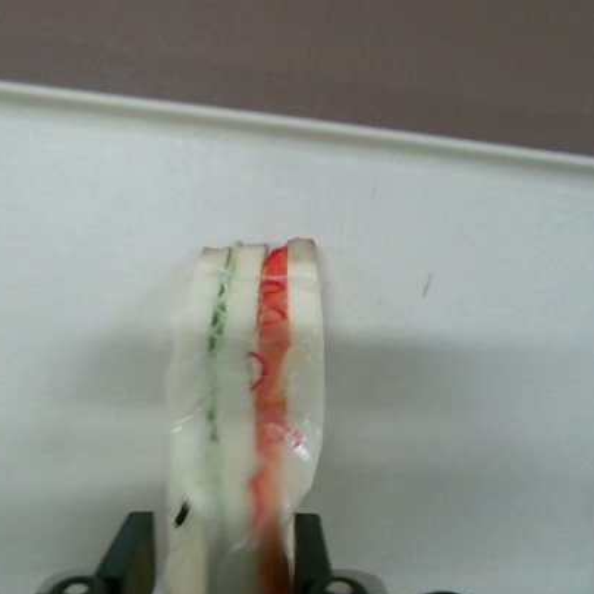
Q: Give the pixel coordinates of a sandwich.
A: (245, 380)
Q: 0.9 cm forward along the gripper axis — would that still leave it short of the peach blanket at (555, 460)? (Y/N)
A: not visible
